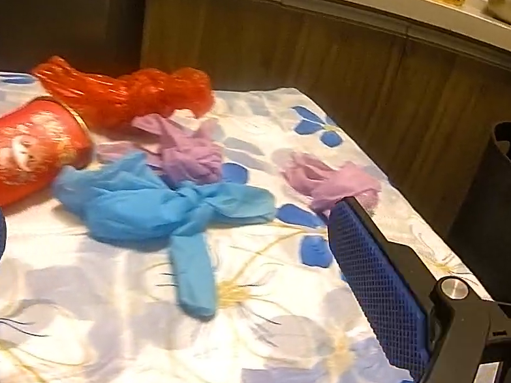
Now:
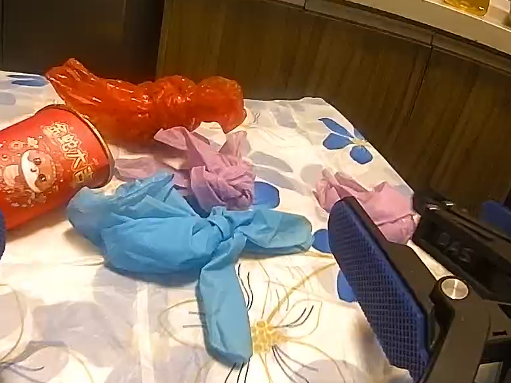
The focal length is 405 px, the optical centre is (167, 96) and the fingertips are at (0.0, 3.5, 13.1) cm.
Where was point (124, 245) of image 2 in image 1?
[102, 214]
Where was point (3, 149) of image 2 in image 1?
out of view
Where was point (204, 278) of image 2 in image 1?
[174, 243]
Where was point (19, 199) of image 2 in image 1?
[12, 177]
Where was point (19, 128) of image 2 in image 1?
[10, 118]
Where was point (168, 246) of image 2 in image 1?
[140, 214]
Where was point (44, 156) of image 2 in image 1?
[33, 140]
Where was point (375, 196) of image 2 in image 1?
[339, 173]
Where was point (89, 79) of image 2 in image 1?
[72, 74]
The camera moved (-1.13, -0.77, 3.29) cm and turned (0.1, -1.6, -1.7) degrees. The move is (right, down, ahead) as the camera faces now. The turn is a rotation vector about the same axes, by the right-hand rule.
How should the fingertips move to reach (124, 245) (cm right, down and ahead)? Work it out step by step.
In image 1: (102, 214)
Lens distortion: small
Corrected for the turn = (102, 214) rotated by (-0.1, 1.6, 1.7) degrees = (110, 212)
Parallax in y = 212 - 245 = -33 px
Pixels from centre = 212 - 96 = 116 px
Depth = (focal length * move down - pixels from centre * move ahead) / parallax = (405 * (-0.77) - 116 * 3.29) / (-33) = (-311.85 - 381.64) / (-33) = -693.49 / (-33) = 21.0 cm
Right of the camera: about -2.3 cm
Down from the camera: about 8.1 cm
From the fingertips = (right, down, depth) - fingertips = (-2.3, 8.1, 21.0) - (0.0, 3.5, 13.1) = (-2.3, 4.6, 7.9) cm
Would closing now pinch that exact spot? no
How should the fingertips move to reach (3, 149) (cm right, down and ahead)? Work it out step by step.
In image 1: out of view, so can't triangulate
Depth by eye: about 21.4 cm
Right of the camera: about -9.2 cm
Down from the camera: about 3.0 cm
From the fingertips = (right, down, depth) - fingertips = (-9.2, 3.0, 21.4) - (0.0, 3.5, 13.1) = (-9.2, -0.5, 8.3) cm
Would closing now pinch that exact spot? no
